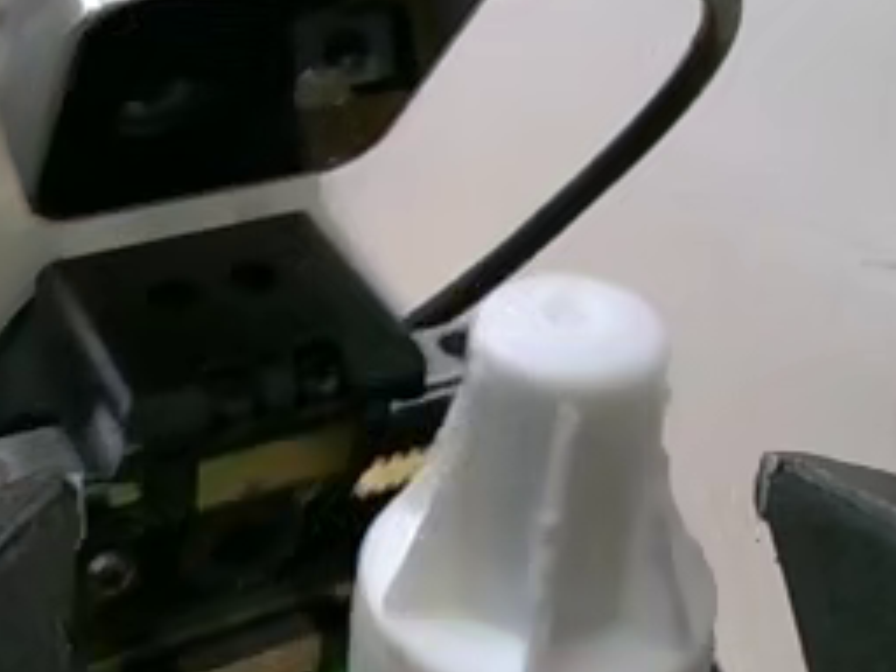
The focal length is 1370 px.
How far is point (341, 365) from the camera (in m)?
0.150
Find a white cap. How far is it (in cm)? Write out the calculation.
Position in the image: (533, 617)
Edges: (362, 559), (711, 595)
Size in the image = √((711 − 362)² + (595 − 559)²) = 351 px
Physical size ≈ 2.7 cm
Depth = focal length × physical size / size in the image = 1370 × 2.7 / 351 = 10.5 cm
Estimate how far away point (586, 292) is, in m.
0.096
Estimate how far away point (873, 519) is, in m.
0.089
